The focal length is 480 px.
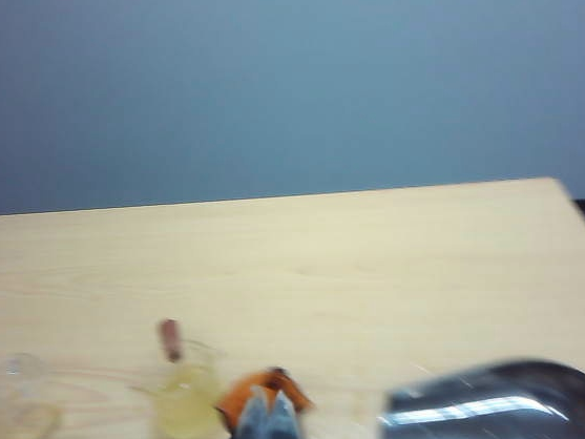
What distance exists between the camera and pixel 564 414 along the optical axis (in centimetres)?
33.0

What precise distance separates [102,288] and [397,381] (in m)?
0.39

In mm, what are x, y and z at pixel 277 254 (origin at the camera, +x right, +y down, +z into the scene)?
(-19, 46, 624)

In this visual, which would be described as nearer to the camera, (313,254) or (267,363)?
(267,363)

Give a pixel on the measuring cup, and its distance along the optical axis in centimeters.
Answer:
[188, 402], 40.8 centimeters

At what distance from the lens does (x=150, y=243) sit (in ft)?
2.29

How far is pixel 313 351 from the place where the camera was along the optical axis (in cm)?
46.9

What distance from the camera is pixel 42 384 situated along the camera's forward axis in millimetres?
487

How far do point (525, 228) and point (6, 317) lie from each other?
64.5cm

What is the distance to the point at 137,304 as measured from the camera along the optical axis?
22.73 inches

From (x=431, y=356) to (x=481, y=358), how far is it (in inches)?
1.75

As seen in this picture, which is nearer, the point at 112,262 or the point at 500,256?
the point at 500,256

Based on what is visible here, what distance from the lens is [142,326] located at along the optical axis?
1.777 feet

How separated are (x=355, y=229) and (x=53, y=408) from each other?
1.300ft

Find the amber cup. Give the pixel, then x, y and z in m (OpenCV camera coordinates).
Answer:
(268, 384), at (-0.019, 0.130, 0.376)

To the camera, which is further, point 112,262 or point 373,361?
point 112,262

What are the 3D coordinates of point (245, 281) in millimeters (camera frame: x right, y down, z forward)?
(-57, 76, 582)

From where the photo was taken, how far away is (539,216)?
606 millimetres

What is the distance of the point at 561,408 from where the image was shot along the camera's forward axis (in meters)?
0.33
